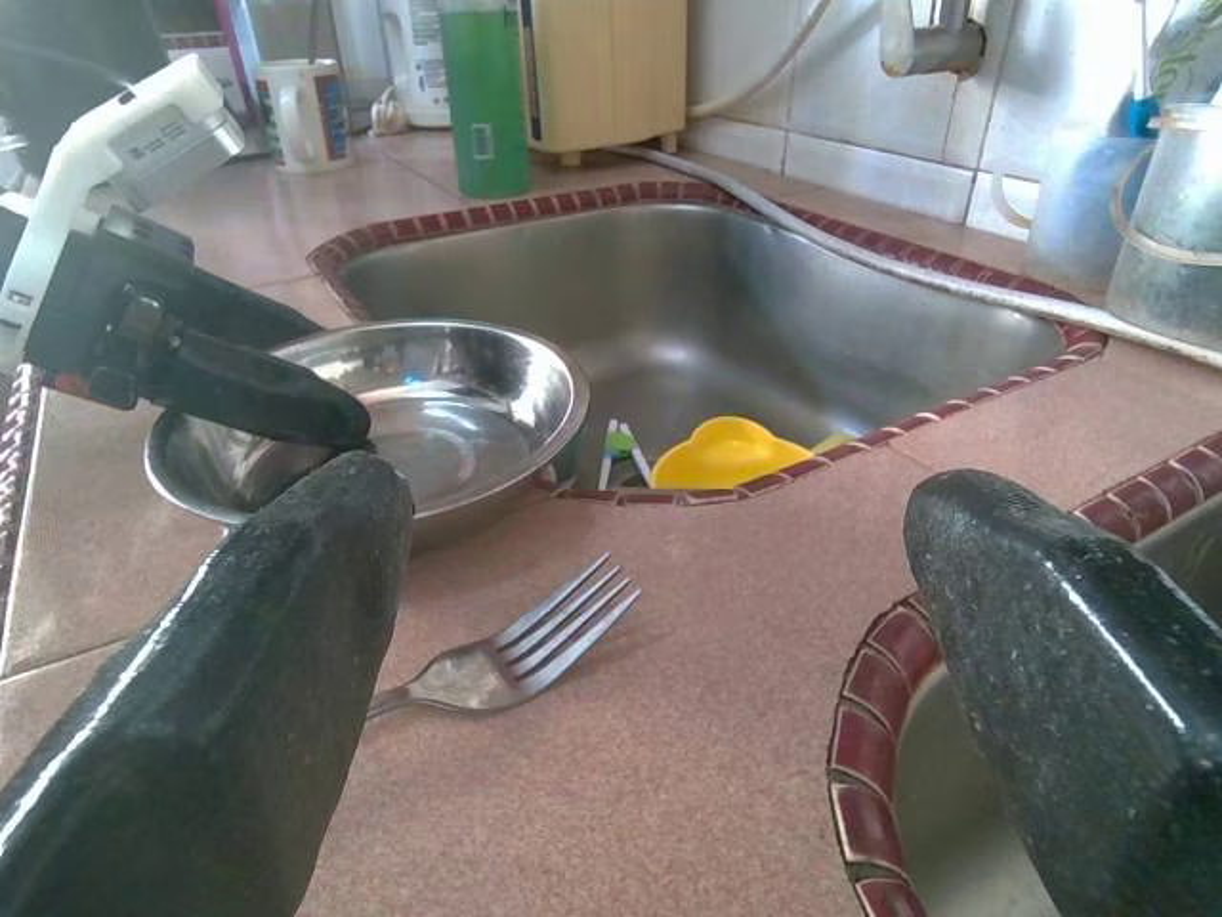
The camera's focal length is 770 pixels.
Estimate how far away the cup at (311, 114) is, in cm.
69.3
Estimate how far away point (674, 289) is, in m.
0.669
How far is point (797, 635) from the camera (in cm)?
20.7
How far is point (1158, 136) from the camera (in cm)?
33.9
